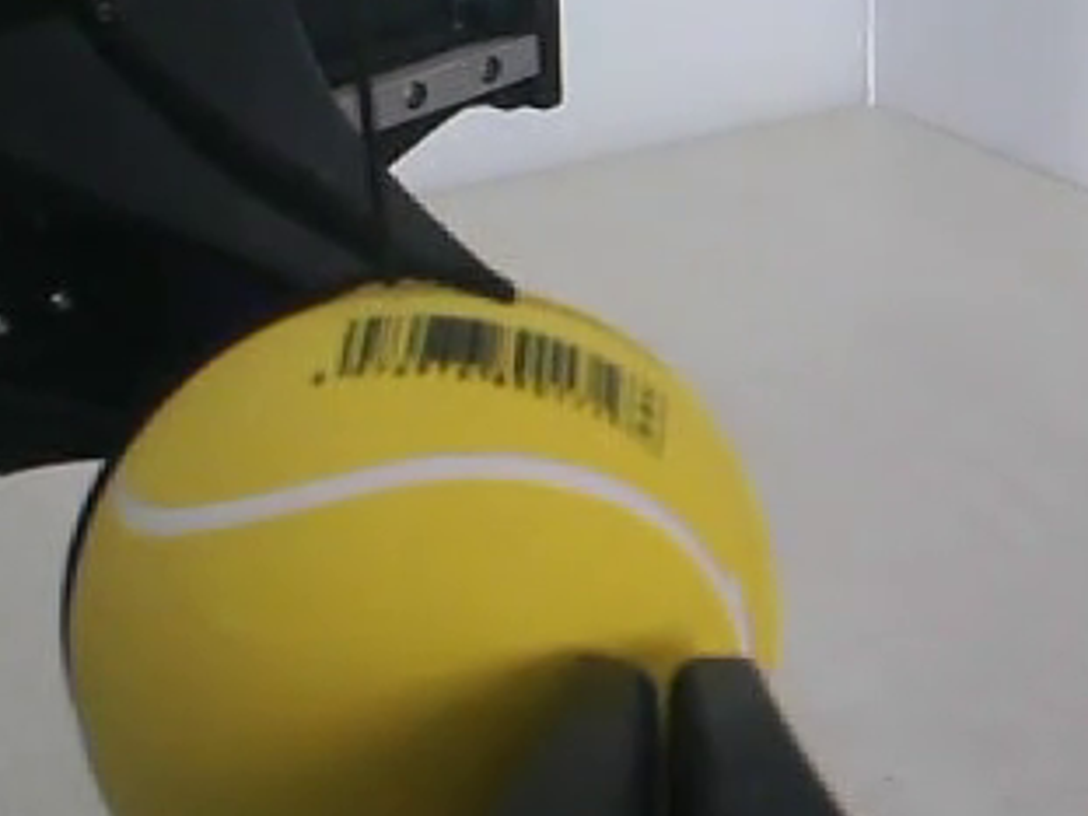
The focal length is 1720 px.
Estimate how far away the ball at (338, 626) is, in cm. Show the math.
Physical size ≈ 5.1 cm
Opposite edges: (105, 799), (676, 377)
Size in pixels = √((676 − 105)² + (799 − 377)²) = 710 px
Distance = focal length × physical size ÷ size in pixels = 1720 × 5.1 ÷ 710 = 12.4 cm
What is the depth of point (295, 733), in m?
0.113
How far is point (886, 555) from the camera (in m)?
0.578
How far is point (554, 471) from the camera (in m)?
0.120
